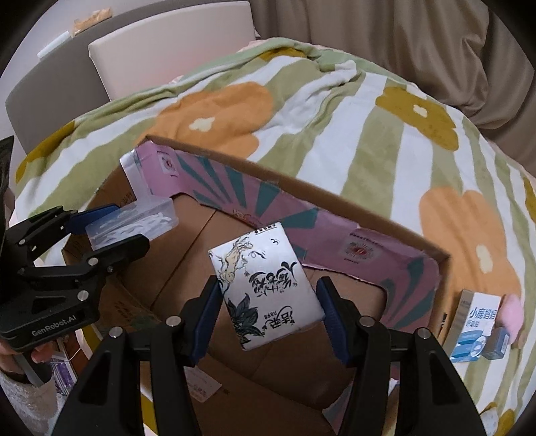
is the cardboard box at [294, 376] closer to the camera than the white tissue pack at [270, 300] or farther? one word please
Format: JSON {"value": "farther"}
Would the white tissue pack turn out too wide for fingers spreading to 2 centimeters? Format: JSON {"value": true}
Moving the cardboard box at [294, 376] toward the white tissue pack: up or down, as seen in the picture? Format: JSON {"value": "up"}
